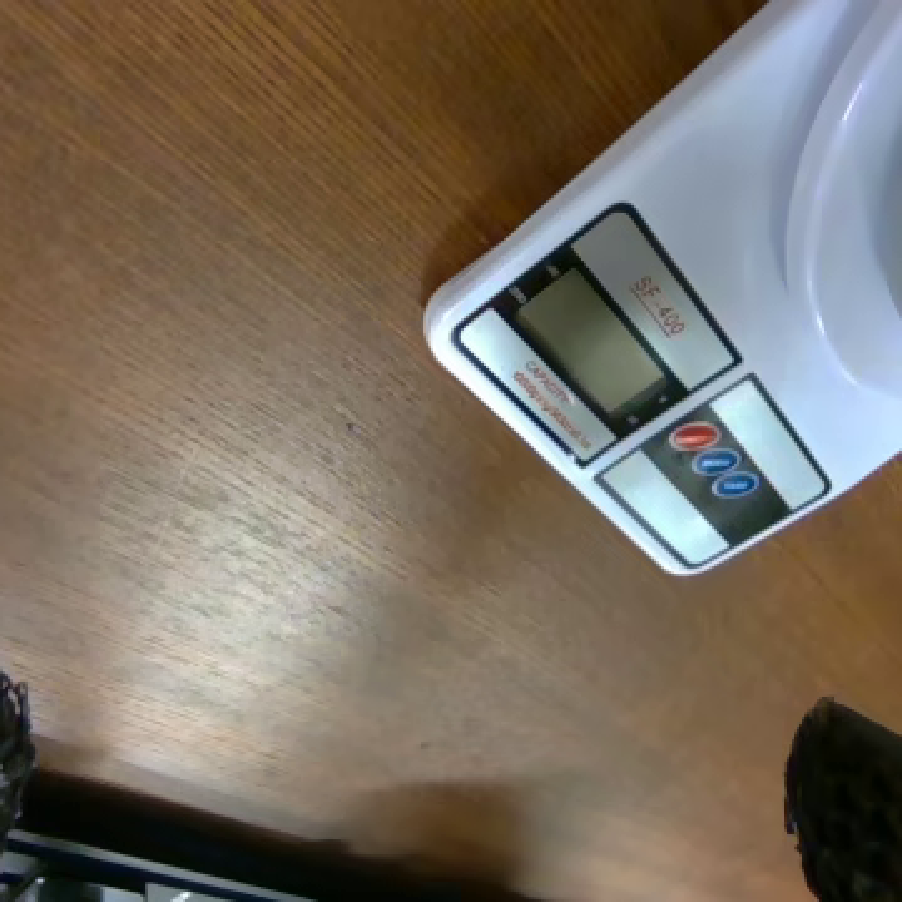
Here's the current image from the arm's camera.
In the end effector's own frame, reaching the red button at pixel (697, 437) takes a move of 0.085 m to the right, 0.033 m down and 0.155 m forward.
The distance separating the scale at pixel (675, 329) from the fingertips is 0.159 m.
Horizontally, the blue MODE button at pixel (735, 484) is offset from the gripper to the right.
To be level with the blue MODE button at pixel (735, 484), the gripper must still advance 0.164 m.
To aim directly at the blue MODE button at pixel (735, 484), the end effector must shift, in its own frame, down.
